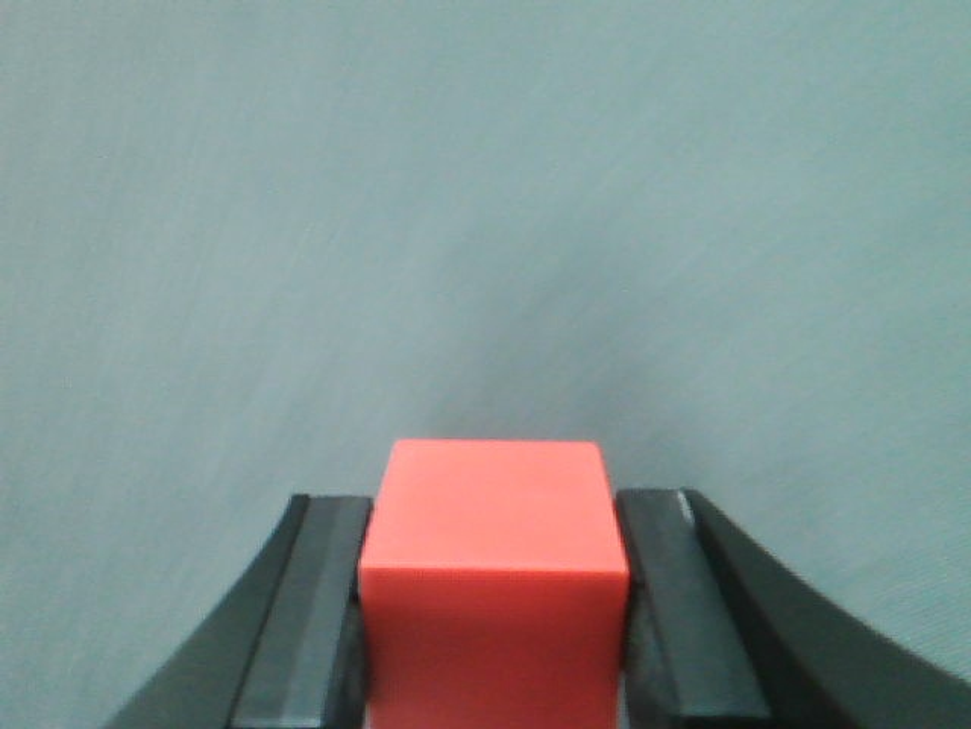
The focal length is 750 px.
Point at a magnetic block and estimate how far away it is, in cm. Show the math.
Pixel: (493, 568)
Opposite edges: (360, 584), (627, 584)
Size in the image = 627 - 360 = 267 px
True size ≈ 3.2 cm
Depth = focal length × true size / size in the image = 750 × 3.2 / 267 = 9.0 cm
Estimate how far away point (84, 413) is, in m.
0.267
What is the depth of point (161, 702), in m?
0.070
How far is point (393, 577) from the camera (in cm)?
9.1
